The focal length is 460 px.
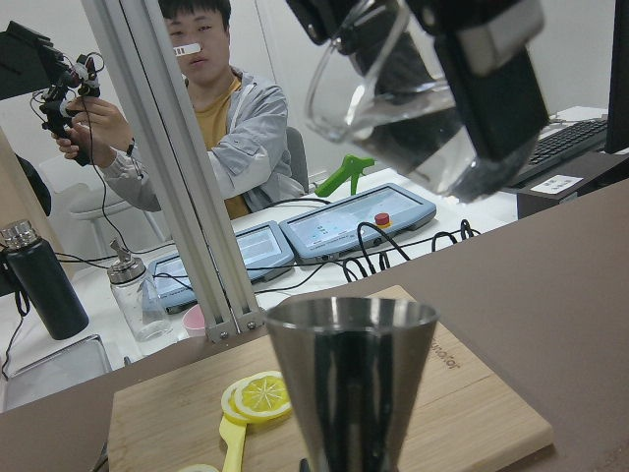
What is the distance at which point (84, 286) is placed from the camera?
1.057 metres

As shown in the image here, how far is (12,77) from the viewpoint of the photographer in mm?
906

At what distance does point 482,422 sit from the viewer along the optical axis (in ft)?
1.108

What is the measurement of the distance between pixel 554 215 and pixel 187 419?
532mm

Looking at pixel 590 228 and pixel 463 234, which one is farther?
pixel 463 234

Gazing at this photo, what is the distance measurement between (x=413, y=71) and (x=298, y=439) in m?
0.293

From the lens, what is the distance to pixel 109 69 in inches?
16.14

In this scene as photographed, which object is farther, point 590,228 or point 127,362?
point 127,362

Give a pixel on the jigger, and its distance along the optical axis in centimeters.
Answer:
(353, 378), 13.1 centimeters

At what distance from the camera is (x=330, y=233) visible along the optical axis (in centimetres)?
93.8

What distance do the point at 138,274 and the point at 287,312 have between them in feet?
1.788

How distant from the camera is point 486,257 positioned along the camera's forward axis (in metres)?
0.573

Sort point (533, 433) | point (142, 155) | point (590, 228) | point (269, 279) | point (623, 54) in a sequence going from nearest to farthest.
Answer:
point (533, 433), point (142, 155), point (590, 228), point (623, 54), point (269, 279)

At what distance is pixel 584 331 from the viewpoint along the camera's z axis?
0.420m

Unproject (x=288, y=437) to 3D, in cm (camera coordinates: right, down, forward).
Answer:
(-2.1, 15.9, 36.7)

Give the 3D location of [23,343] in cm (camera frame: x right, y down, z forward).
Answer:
(-55.8, 20.1, 87.0)

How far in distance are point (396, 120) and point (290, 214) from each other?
94.3 centimetres

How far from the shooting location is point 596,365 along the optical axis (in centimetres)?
38.2

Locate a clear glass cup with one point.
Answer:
(393,88)
